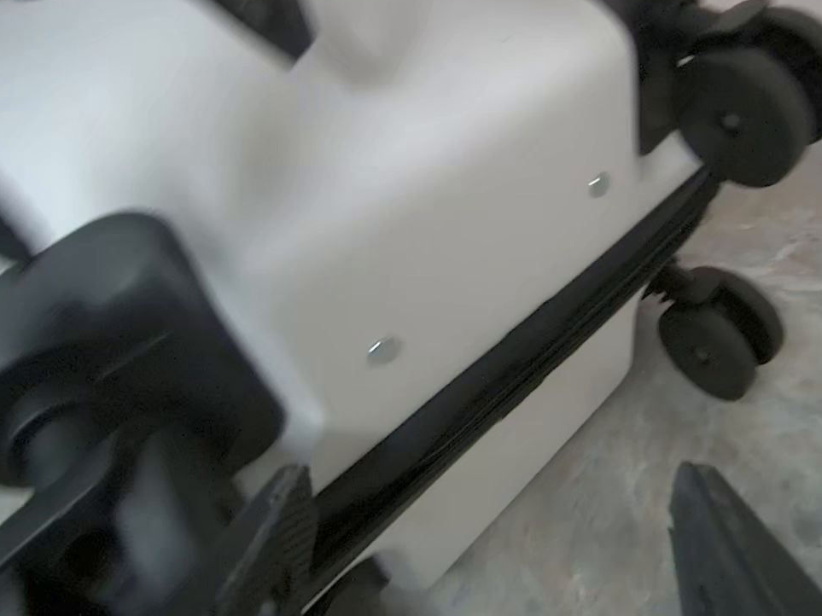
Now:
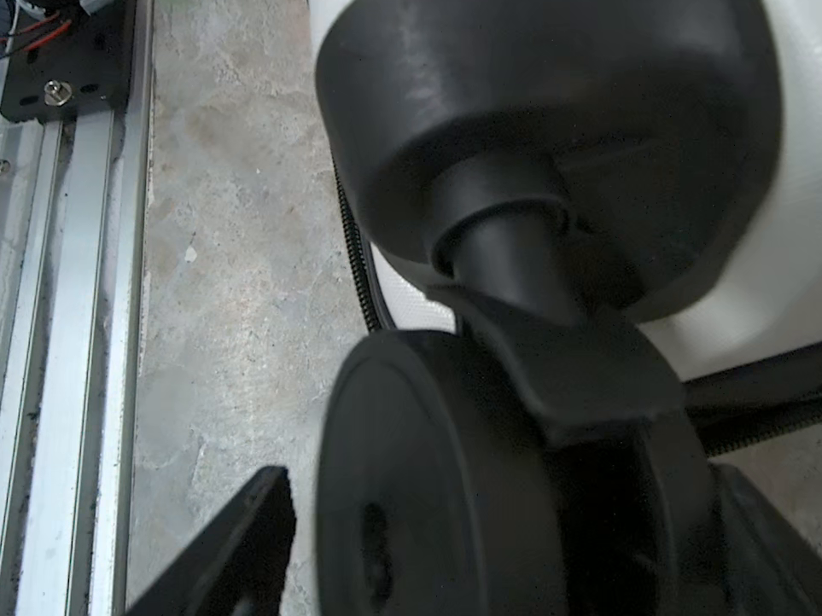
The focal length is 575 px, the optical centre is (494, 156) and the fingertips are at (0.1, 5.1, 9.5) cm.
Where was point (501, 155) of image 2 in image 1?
[47, 384]
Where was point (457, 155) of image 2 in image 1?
[15, 395]
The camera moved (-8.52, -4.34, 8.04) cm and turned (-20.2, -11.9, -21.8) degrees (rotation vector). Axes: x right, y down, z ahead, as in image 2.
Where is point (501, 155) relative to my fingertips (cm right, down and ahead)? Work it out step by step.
Same point in image 1: (47, 384)
Lens distortion: small
Corrected for the turn = (47, 384) rotated by (20.2, 11.9, 21.8) degrees = (212, 28)
Disparity in x = 212 - 501 = -289 px
Pixels from centre = 212 - 494 = -282 px
Depth = (focal length × move right - pixels from centre × move ahead) / disparity = (575 × (-8.52) - (-282) × 8.04) / (-289) = (-4899 - (-2267.28)) / (-289) = -2631.72 / (-289) = 9.1 cm
Right of the camera = (x - centre x) × depth / focal length = (501 - 494) × 9.1 / 575 = 0.1 cm
Down from the camera = (y - centre y) × depth / focal length = (155 - 156) × 9.1 / 575 = 0.0 cm
From the fingertips = (right, down, depth) - fingertips = (0.1, 0.0, 9.1) - (0.1, 5.1, 9.5) = (0.0, -5.1, -0.4) cm
Between the fingers? no
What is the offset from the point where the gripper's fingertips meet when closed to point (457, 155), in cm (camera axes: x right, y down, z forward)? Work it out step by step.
Same point in image 1: (15, 395)
Lens distortion: small
Corrected for the turn = (15, 395) rotated by (20.2, 11.9, 21.8) degrees = (188, 27)
Disparity in x = 188 - 457 = -269 px
Pixels from centre = 188 - 494 = -306 px
Depth = (focal length × move right - pixels from centre × move ahead) / disparity = (575 × (-8.52) - (-306) × 8.04) / (-269) = (-4899 - (-2460.24)) / (-269) = -2438.76 / (-269) = 9.1 cm
Right of the camera = (x - centre x) × depth / focal length = (457 - 494) × 9.1 / 575 = -0.6 cm
Down from the camera = (y - centre y) × depth / focal length = (155 - 156) × 9.1 / 575 = 0.0 cm
From the fingertips = (right, down, depth) - fingertips = (-0.6, 0.0, 9.1) - (0.1, 5.1, 9.5) = (-0.7, -5.1, -0.4) cm
Between the fingers? no
